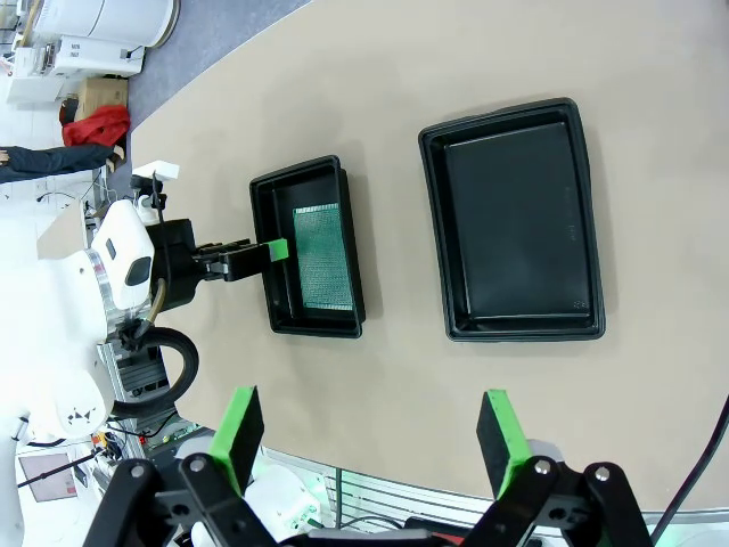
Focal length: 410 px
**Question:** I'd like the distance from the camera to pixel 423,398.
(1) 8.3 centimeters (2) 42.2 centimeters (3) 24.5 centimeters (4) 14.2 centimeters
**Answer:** (2) 42.2 centimeters

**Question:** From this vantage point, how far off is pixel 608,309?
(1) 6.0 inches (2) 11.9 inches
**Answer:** (2) 11.9 inches

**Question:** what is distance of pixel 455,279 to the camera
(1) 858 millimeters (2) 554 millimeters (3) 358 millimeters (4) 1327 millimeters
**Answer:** (3) 358 millimeters

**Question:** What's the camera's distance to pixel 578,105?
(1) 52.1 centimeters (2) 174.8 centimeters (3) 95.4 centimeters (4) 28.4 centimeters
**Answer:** (4) 28.4 centimeters

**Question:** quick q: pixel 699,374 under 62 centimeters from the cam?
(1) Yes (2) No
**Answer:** (1) Yes

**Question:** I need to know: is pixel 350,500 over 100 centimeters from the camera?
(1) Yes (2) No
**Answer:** (2) No

